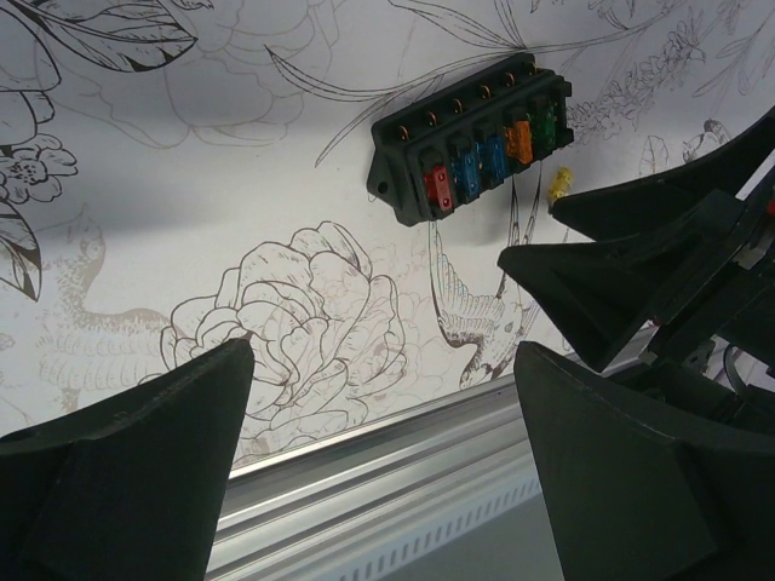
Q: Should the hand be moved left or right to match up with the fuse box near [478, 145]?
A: right
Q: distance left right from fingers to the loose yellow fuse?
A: right 111 mm
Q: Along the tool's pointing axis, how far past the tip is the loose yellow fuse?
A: approximately 155 mm
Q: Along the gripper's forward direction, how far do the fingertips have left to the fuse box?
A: approximately 103 mm
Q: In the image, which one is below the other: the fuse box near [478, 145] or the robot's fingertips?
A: the robot's fingertips
